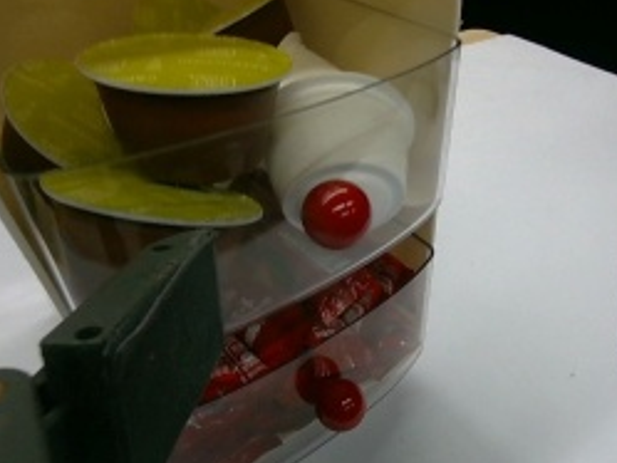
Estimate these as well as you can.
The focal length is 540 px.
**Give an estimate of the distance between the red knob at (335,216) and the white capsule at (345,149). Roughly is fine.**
About 3 centimeters.

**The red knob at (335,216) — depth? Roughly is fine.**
About 13 centimeters.

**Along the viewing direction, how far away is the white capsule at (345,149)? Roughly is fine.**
About 15 centimeters.

